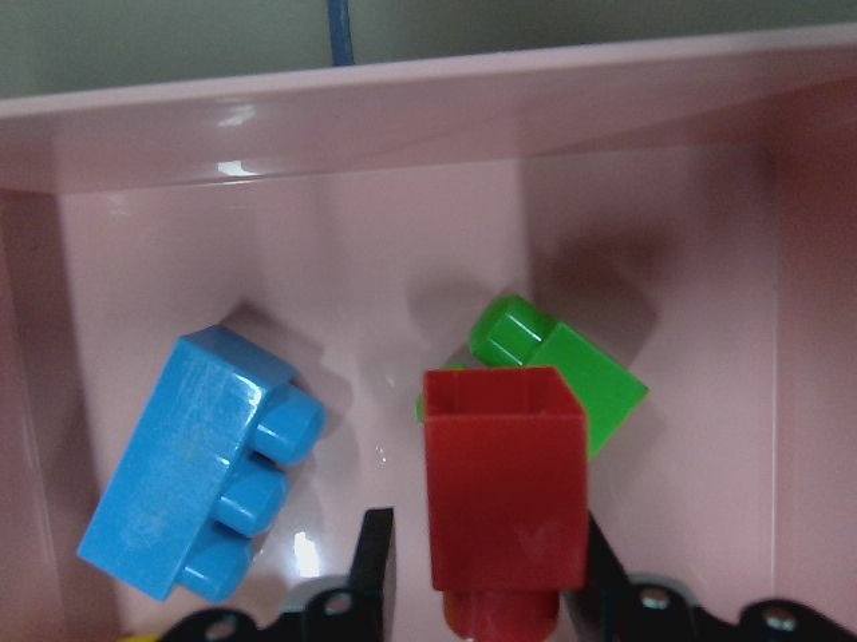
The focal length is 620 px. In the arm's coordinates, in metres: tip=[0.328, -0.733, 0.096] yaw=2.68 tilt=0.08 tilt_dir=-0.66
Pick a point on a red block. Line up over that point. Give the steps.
Red block: at (504, 427)
Where the gripper would land: (478, 549)
Gap right in the image ≈ 0.005 m
Gap up in the image ≈ 0.041 m
Image right, in the arm's axes = (cos(yaw), sin(yaw)) = (cos(2.68), sin(2.68)) = (-0.895, 0.445)
Image up, in the arm's axes = (-sin(yaw), cos(yaw)) = (-0.445, -0.895)
Move = gap right × image right + gap up × image up = 0.005 × (-0.895, 0.445) + 0.041 × (-0.445, -0.895) = (-0.023, -0.034) m
New position = tip + move = (0.328, -0.733) + (-0.023, -0.034) = (0.305, -0.767) m
Distance to move = √((-0.023)² + (-0.034)²) = 0.041 m
Lined up before moving (within 0.02 m)? 0.041 ≥ 0.02, so no
